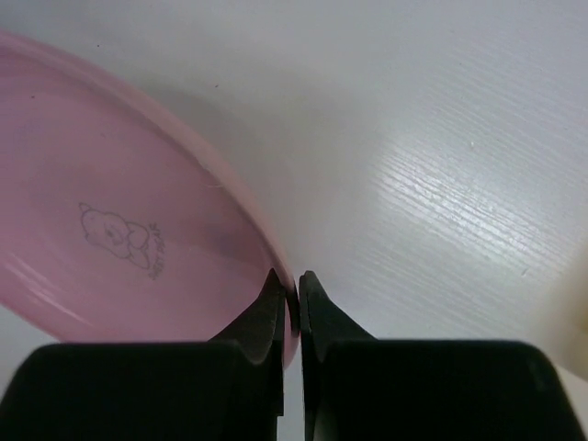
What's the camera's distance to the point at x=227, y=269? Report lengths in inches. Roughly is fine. Around 7 in.
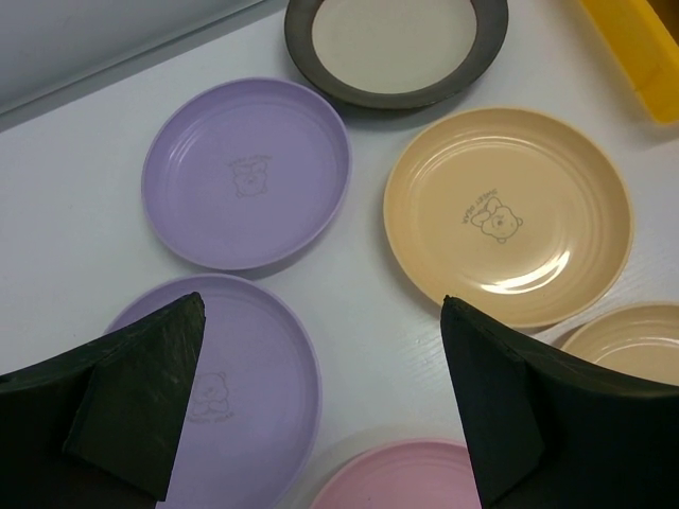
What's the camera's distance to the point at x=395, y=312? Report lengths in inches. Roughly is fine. Around 14 in.
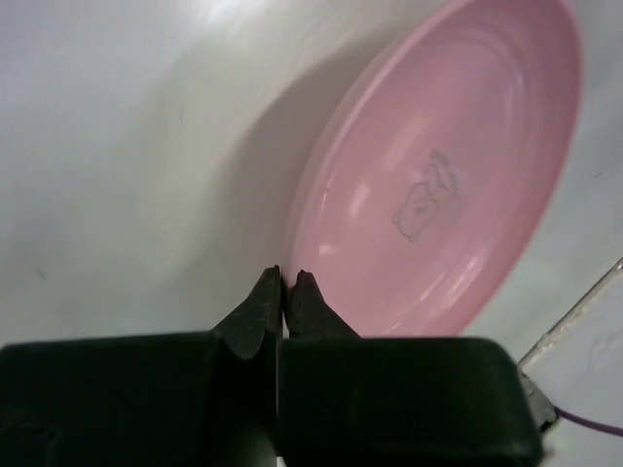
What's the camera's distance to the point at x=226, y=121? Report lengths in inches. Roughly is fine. Around 7 in.
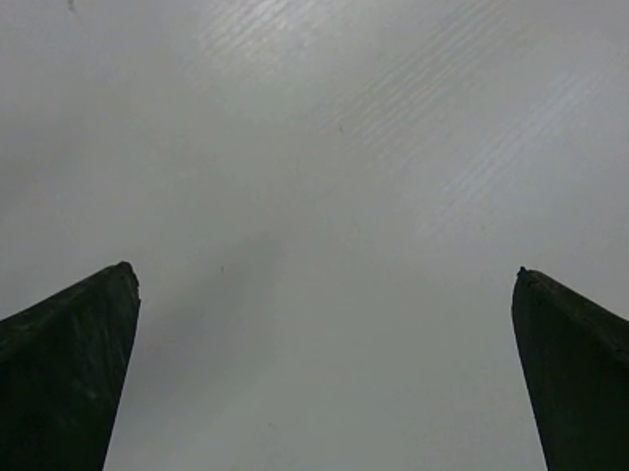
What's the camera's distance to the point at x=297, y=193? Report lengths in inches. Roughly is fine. Around 12 in.
